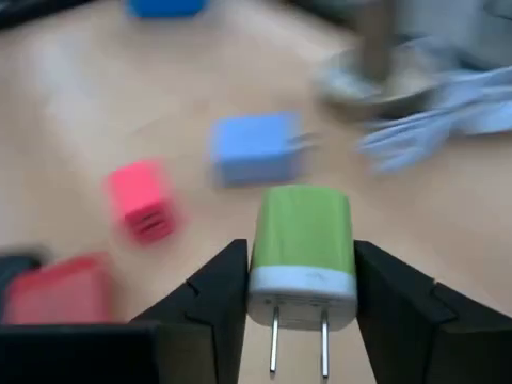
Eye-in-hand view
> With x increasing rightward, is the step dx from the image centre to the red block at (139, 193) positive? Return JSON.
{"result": "no"}
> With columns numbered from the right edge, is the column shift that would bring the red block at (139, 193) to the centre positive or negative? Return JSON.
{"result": "negative"}
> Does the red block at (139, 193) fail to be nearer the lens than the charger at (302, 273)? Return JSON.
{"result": "yes"}
